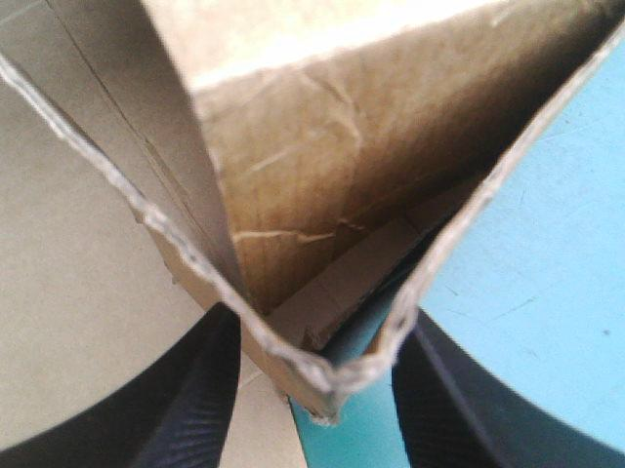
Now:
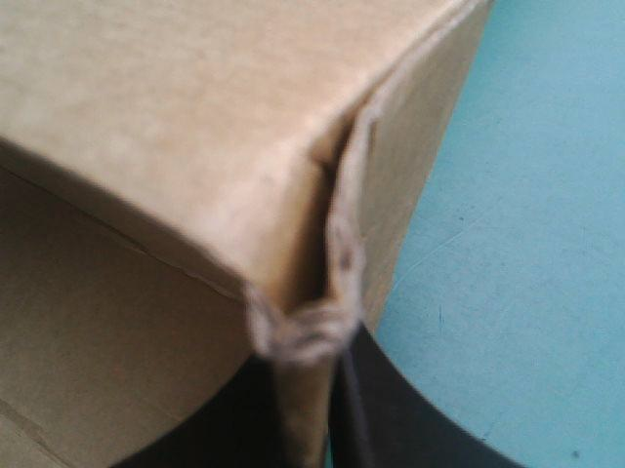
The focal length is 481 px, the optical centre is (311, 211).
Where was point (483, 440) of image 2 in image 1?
[530, 302]
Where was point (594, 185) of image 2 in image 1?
out of view
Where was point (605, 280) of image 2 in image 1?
out of view
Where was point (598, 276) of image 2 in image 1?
out of view
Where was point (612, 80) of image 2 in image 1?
out of view
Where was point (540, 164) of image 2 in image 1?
out of view
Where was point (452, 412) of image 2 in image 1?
[510, 274]
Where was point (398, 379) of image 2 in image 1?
on the gripper
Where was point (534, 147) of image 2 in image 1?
out of view
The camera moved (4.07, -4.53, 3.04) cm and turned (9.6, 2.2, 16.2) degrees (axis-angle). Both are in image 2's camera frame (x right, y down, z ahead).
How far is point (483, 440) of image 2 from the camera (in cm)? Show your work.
Same point in image 1: (530, 302)
Lens distortion: small
Corrected for the turn = (530, 302) rotated by (-9.6, -2.2, -16.2) degrees = (544, 321)
Parallax in y = 321 - 440 = -119 px
Pixels from centre = 321 - 211 = 110 px
Depth = (focal length * move down - pixels from centre * move ahead) / parallax = (481 * (-4.53) - 110 * 3.04) / (-119) = (-2178.93 - 334.4) / (-119) = -2513.33 / (-119) = 21.1 cm
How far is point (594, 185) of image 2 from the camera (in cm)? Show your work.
Same point in image 1: out of view, so can't triangulate
Depth ≈ 26.1 cm
